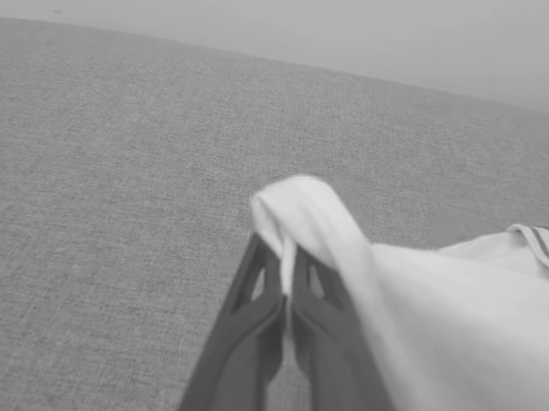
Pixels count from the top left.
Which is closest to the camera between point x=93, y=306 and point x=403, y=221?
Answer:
point x=93, y=306
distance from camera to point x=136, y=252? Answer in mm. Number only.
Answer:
216
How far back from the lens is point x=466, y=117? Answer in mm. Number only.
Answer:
368
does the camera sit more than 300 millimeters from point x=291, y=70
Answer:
Yes
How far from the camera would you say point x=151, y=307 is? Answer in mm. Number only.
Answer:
195
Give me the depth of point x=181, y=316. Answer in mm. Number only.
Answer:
193
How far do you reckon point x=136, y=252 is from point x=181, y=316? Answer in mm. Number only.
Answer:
41
